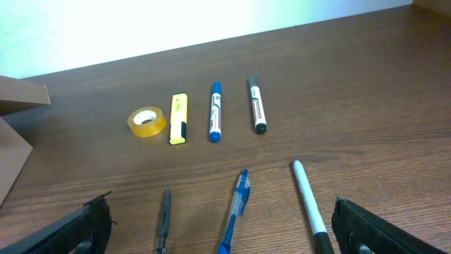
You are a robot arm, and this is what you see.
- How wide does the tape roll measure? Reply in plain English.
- A grasp on the tape roll requires a jaw opening of about 0.052 metres.
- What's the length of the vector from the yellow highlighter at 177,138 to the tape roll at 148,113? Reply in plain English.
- Between the yellow highlighter at 177,138 and the tape roll at 148,113, the distance is 0.084 metres.
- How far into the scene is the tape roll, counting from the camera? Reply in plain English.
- In this image, the depth of the tape roll is roughly 0.369 metres.
